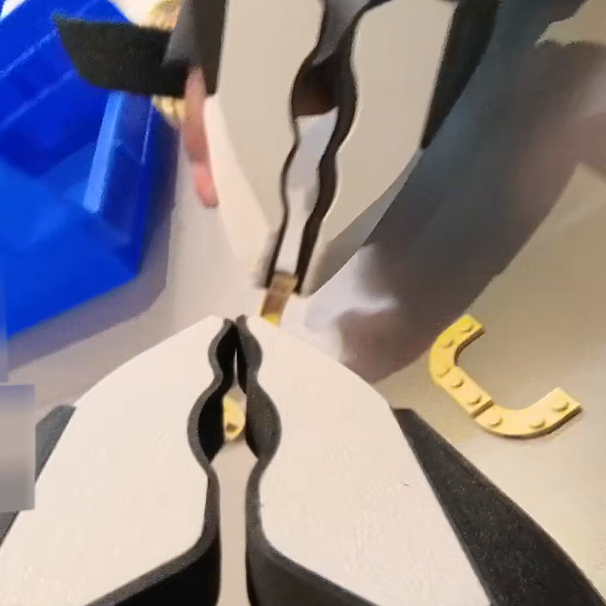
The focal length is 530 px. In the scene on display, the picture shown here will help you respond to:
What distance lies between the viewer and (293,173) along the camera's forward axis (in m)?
0.305

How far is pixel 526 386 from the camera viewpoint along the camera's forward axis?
0.573ft

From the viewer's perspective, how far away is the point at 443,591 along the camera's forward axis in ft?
0.210

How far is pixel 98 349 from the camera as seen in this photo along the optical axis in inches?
11.22

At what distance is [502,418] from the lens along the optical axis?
168mm
